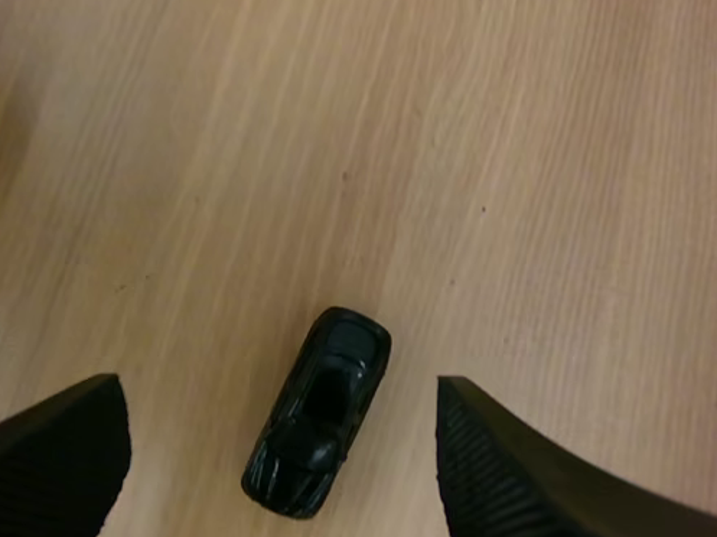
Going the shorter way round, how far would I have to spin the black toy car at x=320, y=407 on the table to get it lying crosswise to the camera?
Roughly 64°.
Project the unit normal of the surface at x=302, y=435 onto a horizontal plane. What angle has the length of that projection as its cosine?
Roughly 80°.
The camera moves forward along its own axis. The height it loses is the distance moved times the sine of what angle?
Roughly 80°.
